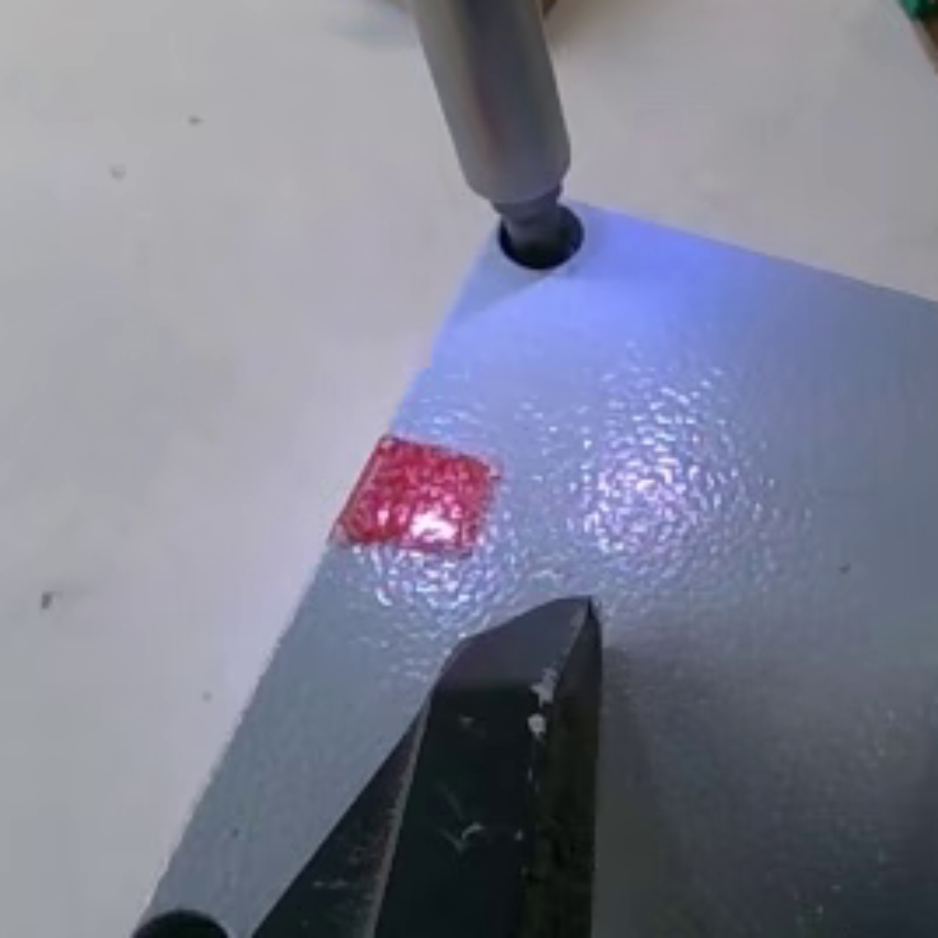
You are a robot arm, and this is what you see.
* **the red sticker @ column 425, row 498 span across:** 11 mm
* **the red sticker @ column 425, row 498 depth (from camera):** 111 mm
